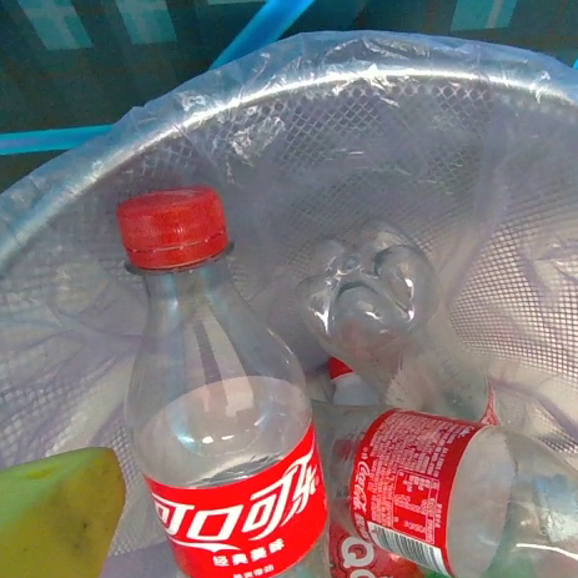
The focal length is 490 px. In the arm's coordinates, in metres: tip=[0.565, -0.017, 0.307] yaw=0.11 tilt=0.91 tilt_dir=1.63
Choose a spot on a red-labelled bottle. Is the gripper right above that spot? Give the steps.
Red-labelled bottle: pixel (448, 499)
Going straight down, the gripper lands at: (336, 504)
Offset right in the image ≈ 0.040 m
Offset up in the image ≈ 0.001 m
Image right, in the arm's axes = (cos(yaw), sin(yaw)) = (cos(0.11), sin(0.11)) = (0.994, 0.110)
Image up, in the arm's axes = (-sin(yaw), cos(yaw)) = (-0.110, 0.994)
Move = offset right * image right + offset up * image up = 0.040 * (0.994, 0.110) + 0.001 * (-0.110, 0.994) = (0.040, 0.005) m
Target = tip + move = (0.565, -0.017) + (0.040, 0.005) = (0.605, -0.012) m
Distance to move = sqrt(0.040^2 + 0.005^2) = 0.040 m
Lined up (within 0.02 m)? 0.040 >= 0.02, so no
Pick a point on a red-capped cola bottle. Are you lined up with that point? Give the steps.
Red-capped cola bottle: pixel (217, 425)
Going straight down, the gripper lands at: (336, 504)
Offset right in the image ≈ -0.039 m
Offset up in the image ≈ 0.019 m
Image right, in the arm's axes = (cos(yaw), sin(yaw)) = (cos(0.11), sin(0.11)) = (0.994, 0.110)
Image up, in the arm's axes = (-sin(yaw), cos(yaw)) = (-0.110, 0.994)
Move = offset right * image right + offset up * image up = -0.039 * (0.994, 0.110) + 0.019 * (-0.110, 0.994) = (-0.041, 0.015) m
Target = tip + move = (0.565, -0.017) + (-0.041, 0.015) = (0.524, -0.002) m
Distance to move = sqrt((-0.041)^2 + 0.015^2) = 0.044 m
Lined up (within 0.02 m)? 0.044 >= 0.02, so no
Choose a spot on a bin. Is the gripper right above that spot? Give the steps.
Bin: pixel (448, 94)
Going straight down, the gripper lands at: (336, 504)
Offset right in the image ≈ 0.030 m
Offset up in the image ≈ 0.117 m
Image right, in the arm's axes = (cos(yaw), sin(yaw)) = (cos(0.11), sin(0.11)) = (0.994, 0.110)
Image up, in the arm's axes = (-sin(yaw), cos(yaw)) = (-0.110, 0.994)
Move = offset right * image right + offset up * image up = 0.030 * (0.994, 0.110) + 0.117 * (-0.110, 0.994) = (0.017, 0.120) m
Target = tip + move = (0.565, -0.017) + (0.017, 0.120) = (0.582, 0.103) m
Distance to move = sqrt(0.017^2 + 0.120^2) = 0.121 m
Lined up (within 0.02 m)? 0.121 >= 0.02, so no
